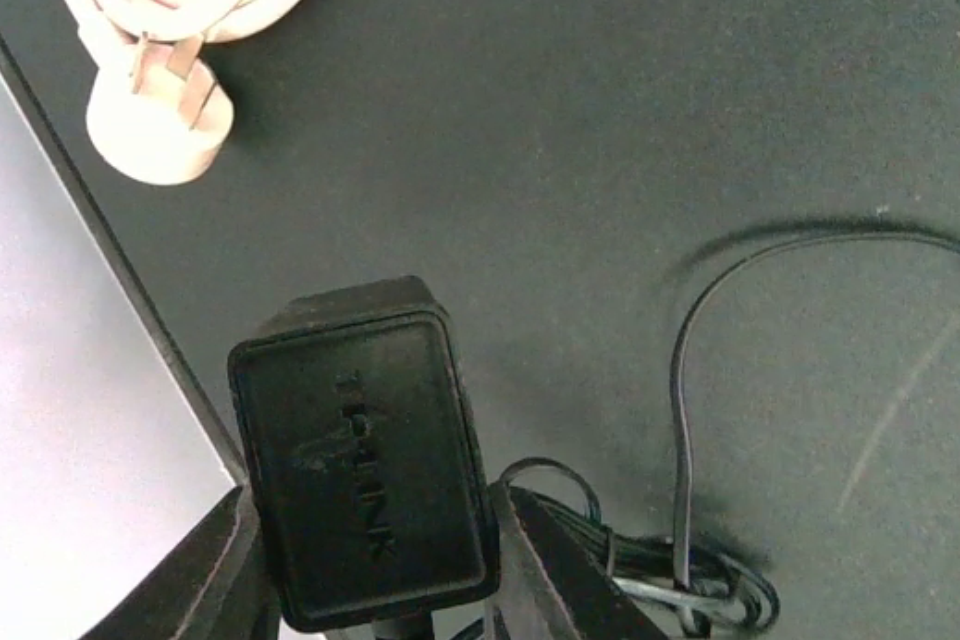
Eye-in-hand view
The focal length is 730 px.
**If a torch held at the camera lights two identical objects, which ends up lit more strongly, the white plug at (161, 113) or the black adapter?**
the black adapter

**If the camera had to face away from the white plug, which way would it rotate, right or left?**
right

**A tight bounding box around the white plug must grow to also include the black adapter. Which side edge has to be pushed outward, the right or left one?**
right

